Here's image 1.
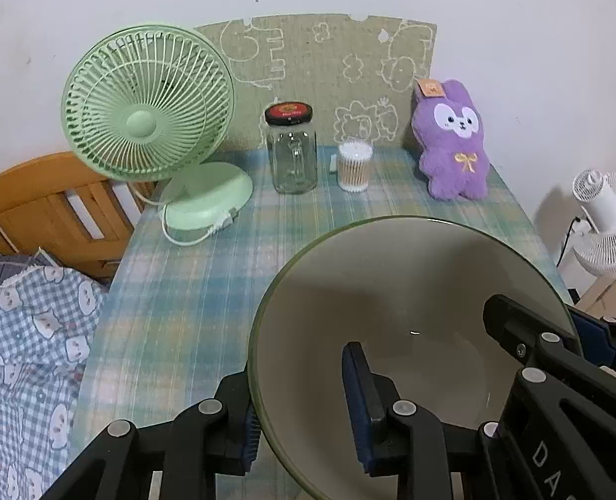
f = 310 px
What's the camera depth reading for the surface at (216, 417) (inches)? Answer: approximately 2.7 inches
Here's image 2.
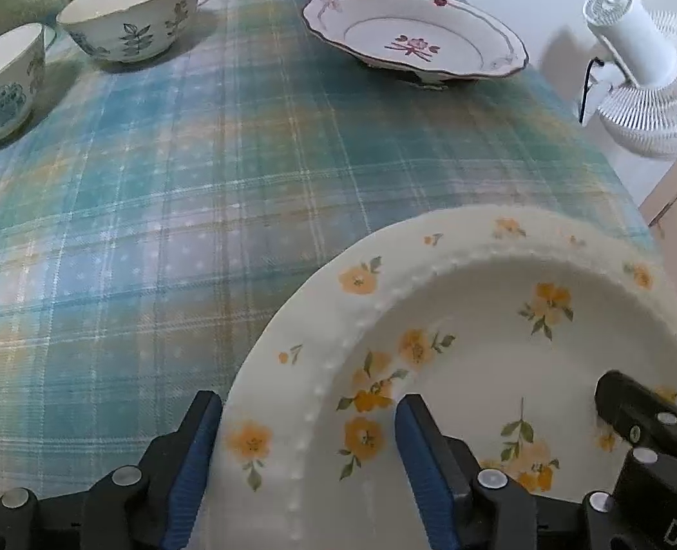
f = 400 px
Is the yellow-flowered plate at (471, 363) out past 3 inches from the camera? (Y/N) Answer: Y
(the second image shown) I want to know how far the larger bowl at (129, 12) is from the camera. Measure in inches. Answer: approximately 7.9 inches
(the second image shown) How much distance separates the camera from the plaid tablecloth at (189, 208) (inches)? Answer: approximately 7.6 inches
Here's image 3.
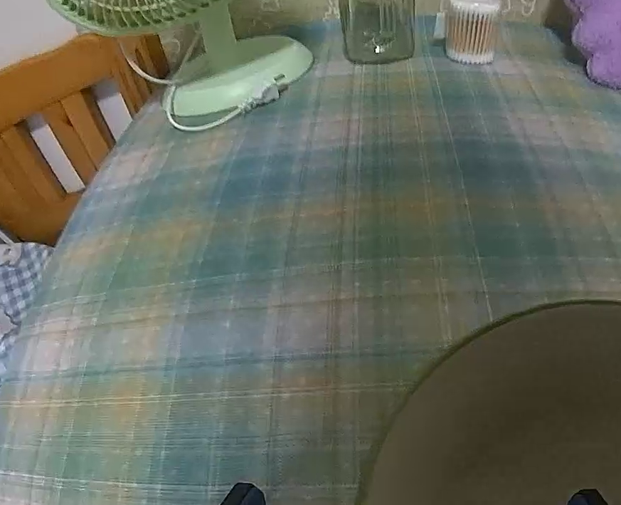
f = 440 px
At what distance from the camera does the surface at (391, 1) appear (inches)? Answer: approximately 15.1 inches
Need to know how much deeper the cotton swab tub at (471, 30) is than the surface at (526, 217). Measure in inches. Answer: approximately 5.4 inches
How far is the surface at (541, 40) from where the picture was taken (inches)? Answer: approximately 18.5 inches
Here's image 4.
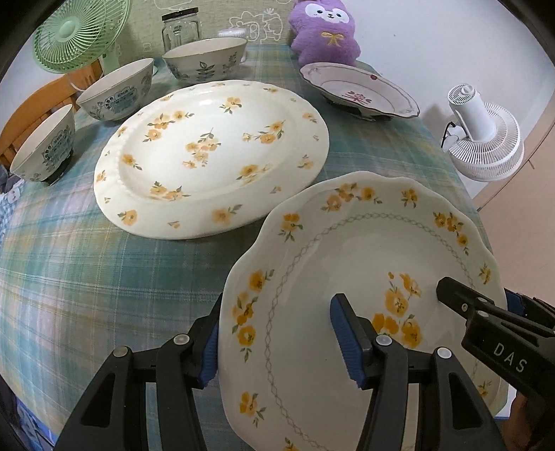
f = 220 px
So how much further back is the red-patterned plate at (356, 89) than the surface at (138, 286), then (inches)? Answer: approximately 6.2 inches
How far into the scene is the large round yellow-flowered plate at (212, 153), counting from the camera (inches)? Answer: approximately 7.1 inches
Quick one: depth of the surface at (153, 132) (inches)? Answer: approximately 7.2 inches
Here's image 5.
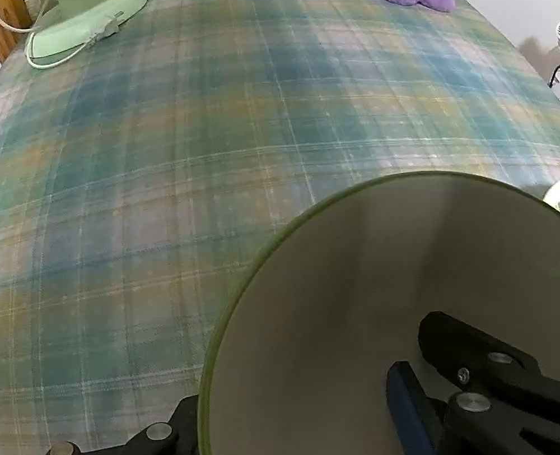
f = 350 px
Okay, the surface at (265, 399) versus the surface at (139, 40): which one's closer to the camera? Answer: the surface at (265, 399)
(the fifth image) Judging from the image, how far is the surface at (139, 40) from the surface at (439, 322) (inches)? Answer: approximately 14.3 inches
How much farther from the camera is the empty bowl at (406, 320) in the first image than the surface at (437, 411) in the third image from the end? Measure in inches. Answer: 1.3 inches
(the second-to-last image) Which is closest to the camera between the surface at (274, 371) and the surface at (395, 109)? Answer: the surface at (274, 371)
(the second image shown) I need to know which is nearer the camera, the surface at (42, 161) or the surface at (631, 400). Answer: the surface at (631, 400)
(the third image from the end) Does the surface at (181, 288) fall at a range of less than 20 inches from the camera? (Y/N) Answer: Y
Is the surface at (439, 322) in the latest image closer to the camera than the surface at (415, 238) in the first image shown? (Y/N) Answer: Y
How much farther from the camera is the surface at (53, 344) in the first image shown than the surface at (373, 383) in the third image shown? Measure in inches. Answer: 12.8 inches
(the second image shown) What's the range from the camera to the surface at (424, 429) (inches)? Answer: approximately 3.7 inches
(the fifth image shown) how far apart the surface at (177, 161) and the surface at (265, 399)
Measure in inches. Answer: approximately 6.8 inches
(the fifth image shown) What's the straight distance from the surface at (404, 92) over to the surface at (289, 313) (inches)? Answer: approximately 9.8 inches
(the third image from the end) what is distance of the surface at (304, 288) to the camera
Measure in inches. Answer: approximately 10.0 inches
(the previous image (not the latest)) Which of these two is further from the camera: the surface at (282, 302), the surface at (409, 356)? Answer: the surface at (282, 302)
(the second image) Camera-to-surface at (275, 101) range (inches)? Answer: approximately 9.5 inches
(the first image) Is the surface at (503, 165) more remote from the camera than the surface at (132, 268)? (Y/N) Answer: Y
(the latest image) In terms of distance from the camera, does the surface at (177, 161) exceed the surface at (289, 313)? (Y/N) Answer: Y
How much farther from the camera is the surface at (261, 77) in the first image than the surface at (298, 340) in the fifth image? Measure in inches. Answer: 15.0 inches
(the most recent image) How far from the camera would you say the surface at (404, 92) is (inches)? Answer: approximately 10.6 inches
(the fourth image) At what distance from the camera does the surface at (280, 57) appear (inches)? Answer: approximately 14.4 inches
